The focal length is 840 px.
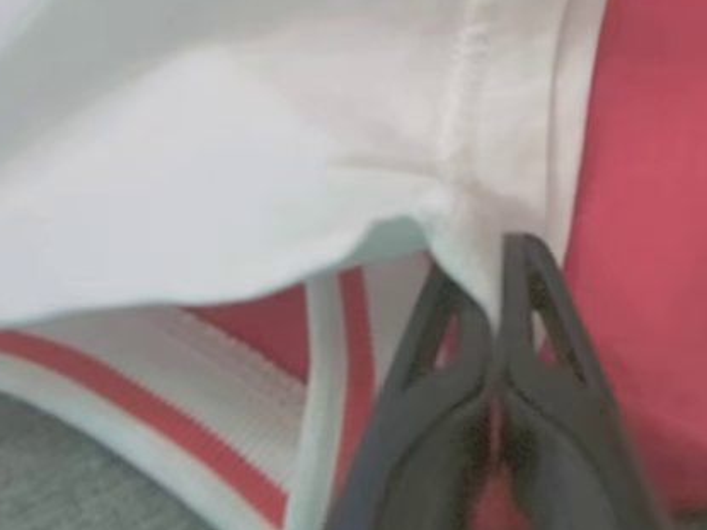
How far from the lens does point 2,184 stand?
0.125 m

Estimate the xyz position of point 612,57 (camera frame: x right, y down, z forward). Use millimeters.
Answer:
(45, -36, 139)

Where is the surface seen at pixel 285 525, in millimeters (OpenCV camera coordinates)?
(-8, 30, 103)

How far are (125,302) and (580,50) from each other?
8.0cm

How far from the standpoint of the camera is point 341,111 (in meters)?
0.122

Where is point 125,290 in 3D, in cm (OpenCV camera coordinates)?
(-2.6, 0.3, 10.4)

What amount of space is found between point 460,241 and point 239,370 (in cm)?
3.7

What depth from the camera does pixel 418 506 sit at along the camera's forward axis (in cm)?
7.0

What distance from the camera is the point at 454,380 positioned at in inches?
3.17

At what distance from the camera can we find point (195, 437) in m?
0.110

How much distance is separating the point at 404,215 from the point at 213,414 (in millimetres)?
37

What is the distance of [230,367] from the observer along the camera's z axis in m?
0.115

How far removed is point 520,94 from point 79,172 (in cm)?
6.5

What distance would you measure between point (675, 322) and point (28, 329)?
8.6 cm

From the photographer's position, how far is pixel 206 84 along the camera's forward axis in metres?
0.126

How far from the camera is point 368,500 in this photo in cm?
7.0

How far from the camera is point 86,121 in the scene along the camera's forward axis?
0.419ft

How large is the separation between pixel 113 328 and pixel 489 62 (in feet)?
0.221
